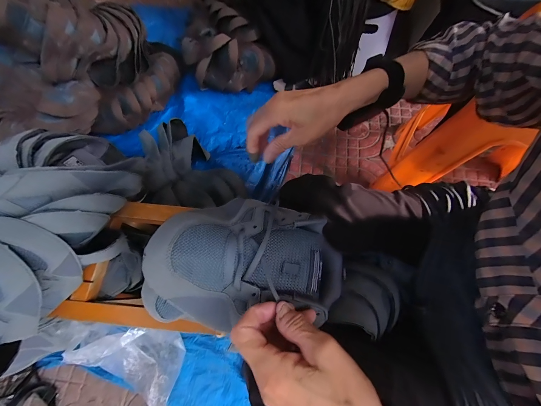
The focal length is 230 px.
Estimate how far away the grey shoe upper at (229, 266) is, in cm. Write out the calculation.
Opposite edges: (142, 265), (342, 265)
Real size ~ 21.3 cm
Size in pixels = 342 - 142 = 200 px
Distance = focal length * real size / size in pixels = 230 * 21.3 / 200 = 24.5 cm
